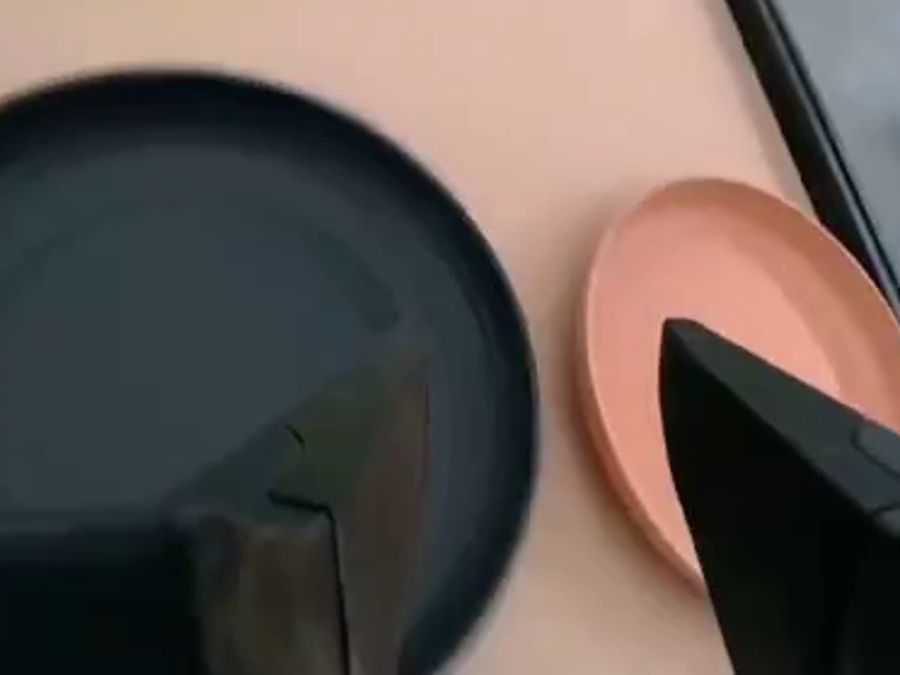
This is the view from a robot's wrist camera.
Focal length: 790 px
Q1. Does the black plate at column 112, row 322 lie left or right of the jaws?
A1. From what I can see, left.

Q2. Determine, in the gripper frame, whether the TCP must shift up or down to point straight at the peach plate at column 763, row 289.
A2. Move down.

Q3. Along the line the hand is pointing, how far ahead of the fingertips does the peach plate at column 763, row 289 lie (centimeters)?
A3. Approximately 22.9 centimeters.

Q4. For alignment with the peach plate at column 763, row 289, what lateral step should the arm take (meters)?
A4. Maybe 0.122 meters right.

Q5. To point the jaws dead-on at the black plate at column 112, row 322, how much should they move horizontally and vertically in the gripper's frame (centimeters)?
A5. Go 11.2 centimeters left and 4.5 centimeters down.

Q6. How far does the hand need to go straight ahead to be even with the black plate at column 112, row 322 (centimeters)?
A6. 10.6 centimeters ahead.

